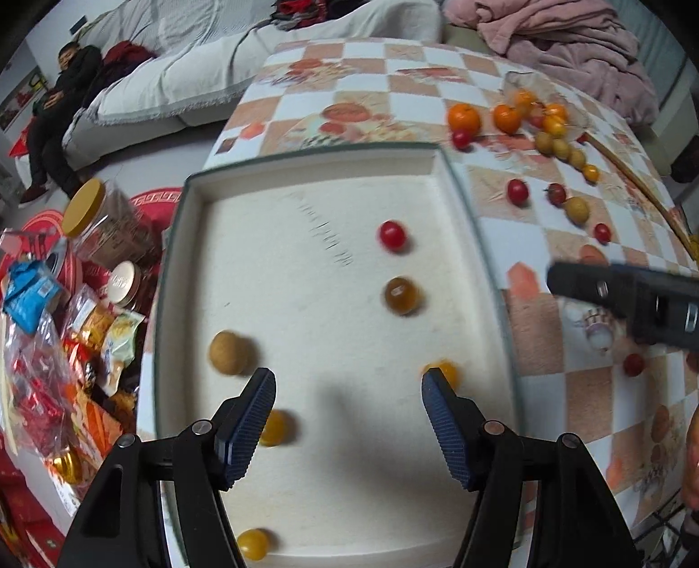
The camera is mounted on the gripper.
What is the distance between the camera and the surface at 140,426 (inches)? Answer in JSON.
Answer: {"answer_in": 5.8}
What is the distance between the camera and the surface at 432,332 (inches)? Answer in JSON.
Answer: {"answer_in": 6.6}
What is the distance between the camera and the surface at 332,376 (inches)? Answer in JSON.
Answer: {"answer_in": 6.2}
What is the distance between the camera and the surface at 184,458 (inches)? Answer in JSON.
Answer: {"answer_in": 2.2}
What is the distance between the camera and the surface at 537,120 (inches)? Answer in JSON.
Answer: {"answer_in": 9.2}
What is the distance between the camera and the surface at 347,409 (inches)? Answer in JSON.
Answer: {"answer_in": 5.9}
